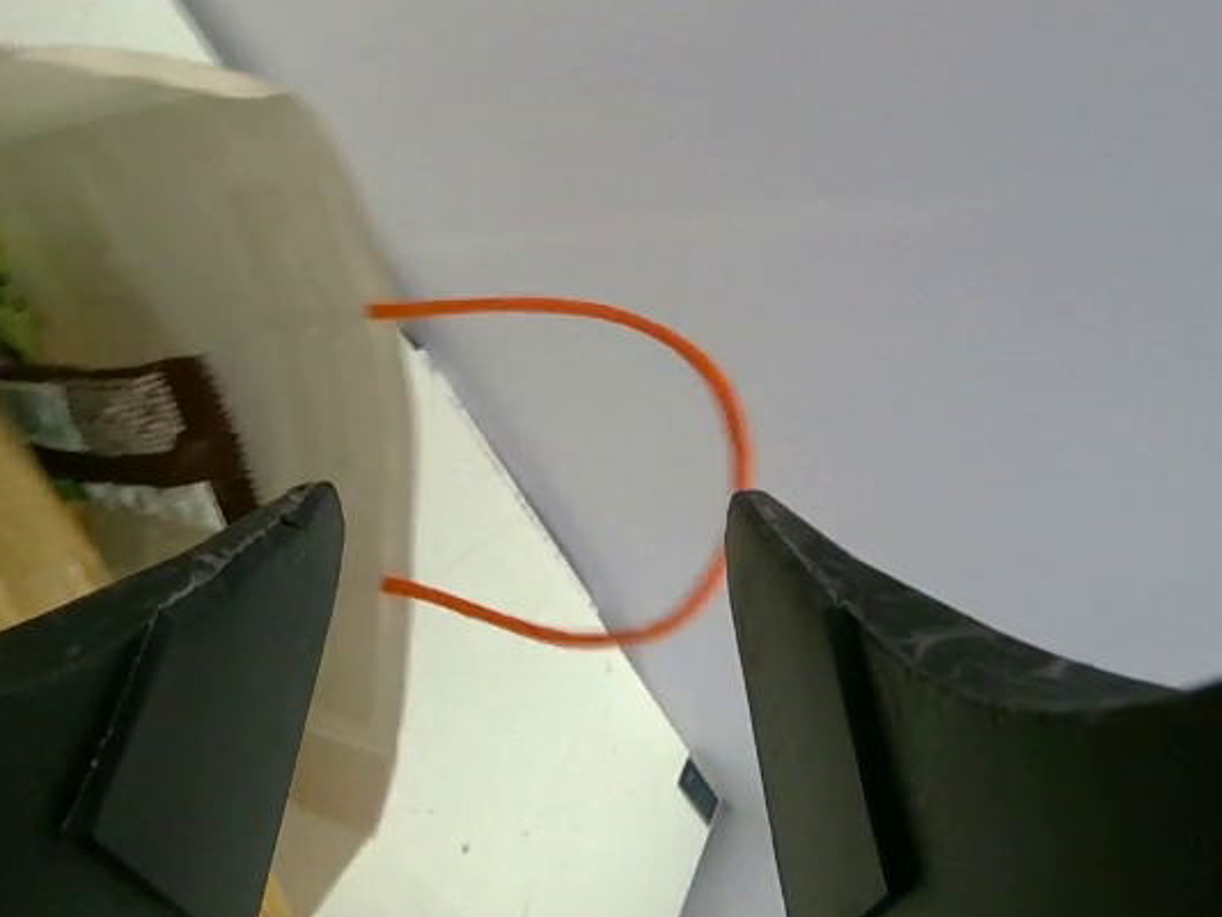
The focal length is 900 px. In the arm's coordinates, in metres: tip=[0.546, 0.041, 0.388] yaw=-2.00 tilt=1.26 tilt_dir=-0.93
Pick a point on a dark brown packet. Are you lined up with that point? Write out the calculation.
Dark brown packet: at (122, 416)
Going straight down, the gripper lands: left of the picture
Error right in the picture ≈ 0.020 m
Error up in the picture ≈ 0.024 m
Picture right, in the arm's axes = (cos(yaw), sin(yaw)) = (cos(-2.00), sin(-2.00)) = (-0.416, -0.909)
Picture up, in the arm's axes = (-sin(yaw), cos(yaw)) = (0.909, -0.416)
Move = error right × picture right + error up × picture up = 0.020 × (-0.416, -0.909) + 0.024 × (0.909, -0.416) = (0.013, -0.028) m
New position = tip + move = (0.546, 0.041) + (0.013, -0.028) = (0.559, 0.013) m
Length of the move = √(0.013² + (-0.028)²) = 0.031 m
Lined up (within 0.02 m)? 0.031 ≥ 0.02, so no
